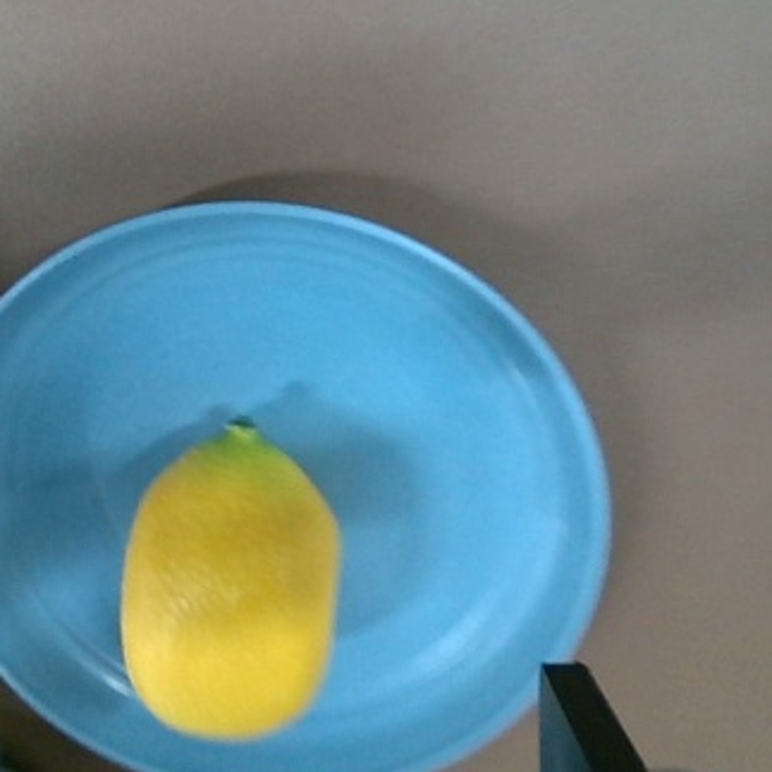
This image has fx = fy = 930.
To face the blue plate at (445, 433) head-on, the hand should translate 1.8 inches right and 0.8 inches up.
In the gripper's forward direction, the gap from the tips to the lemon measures 2.5 inches.
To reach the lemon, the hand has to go left.
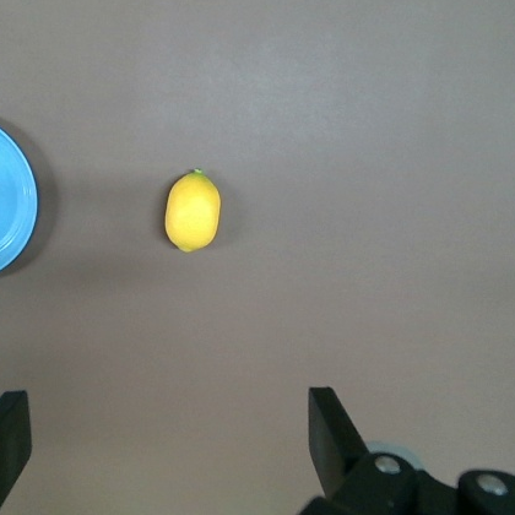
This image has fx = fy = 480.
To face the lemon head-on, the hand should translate 0.2 inches right and 1.3 inches up.
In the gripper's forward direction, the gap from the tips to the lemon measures 13.7 inches.
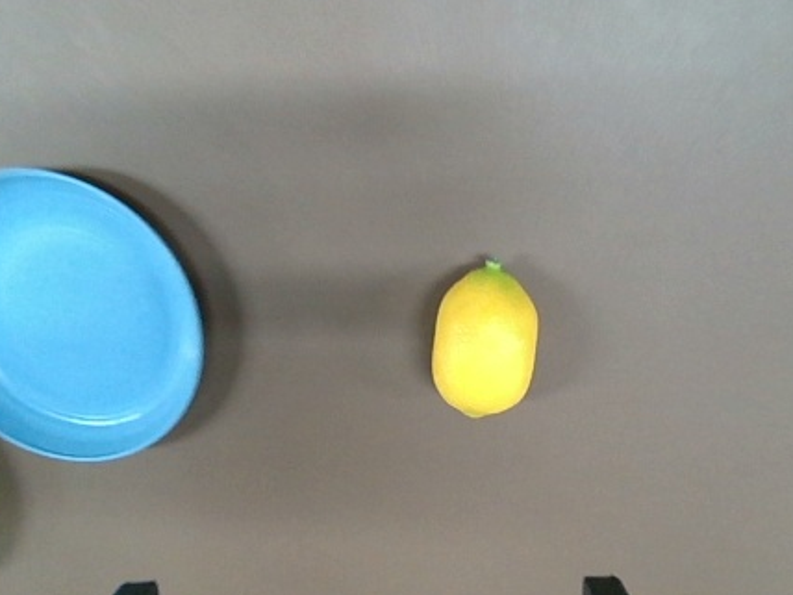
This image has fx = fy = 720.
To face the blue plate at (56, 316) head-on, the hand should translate 9.1 inches left and 1.2 inches up.
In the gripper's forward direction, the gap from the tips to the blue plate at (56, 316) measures 12.8 inches.
